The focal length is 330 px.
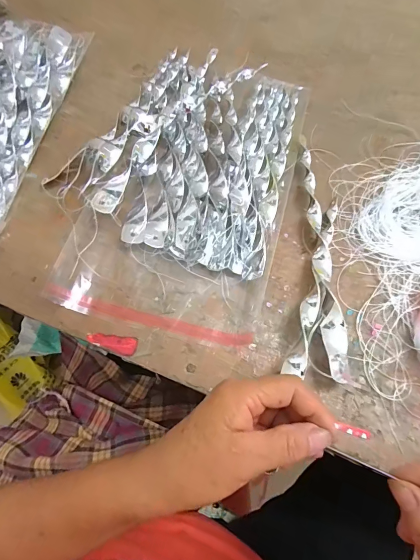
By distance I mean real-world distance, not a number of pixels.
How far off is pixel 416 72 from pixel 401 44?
65mm

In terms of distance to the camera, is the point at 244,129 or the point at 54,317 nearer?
the point at 54,317

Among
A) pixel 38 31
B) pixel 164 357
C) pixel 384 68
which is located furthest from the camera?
pixel 384 68

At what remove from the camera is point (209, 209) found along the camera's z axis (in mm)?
349

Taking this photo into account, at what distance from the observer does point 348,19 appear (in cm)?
52.9

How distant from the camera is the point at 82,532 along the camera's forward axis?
20.2 centimetres

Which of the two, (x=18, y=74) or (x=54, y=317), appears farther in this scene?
(x=18, y=74)

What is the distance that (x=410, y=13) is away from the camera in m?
0.54

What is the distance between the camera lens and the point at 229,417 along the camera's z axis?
0.669ft

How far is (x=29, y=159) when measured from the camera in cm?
39.0

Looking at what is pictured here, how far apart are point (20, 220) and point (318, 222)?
1.072ft

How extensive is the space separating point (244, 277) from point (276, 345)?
0.241 ft

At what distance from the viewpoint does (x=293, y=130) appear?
0.42 m

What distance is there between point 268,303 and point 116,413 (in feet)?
0.70

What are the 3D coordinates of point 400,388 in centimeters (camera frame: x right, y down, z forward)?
(17.6, 10.0, 30.5)

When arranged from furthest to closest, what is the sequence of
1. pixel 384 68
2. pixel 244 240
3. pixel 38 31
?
pixel 384 68, pixel 38 31, pixel 244 240

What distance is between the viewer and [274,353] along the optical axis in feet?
1.04

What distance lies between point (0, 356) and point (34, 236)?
0.66 meters

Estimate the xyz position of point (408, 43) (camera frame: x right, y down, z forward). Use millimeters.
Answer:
(308, -367, 513)

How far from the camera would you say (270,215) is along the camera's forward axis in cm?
36.0

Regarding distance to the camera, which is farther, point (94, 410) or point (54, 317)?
point (94, 410)

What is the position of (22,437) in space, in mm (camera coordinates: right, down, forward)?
(-210, 177, 370)

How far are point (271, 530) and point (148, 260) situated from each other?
1.356 ft
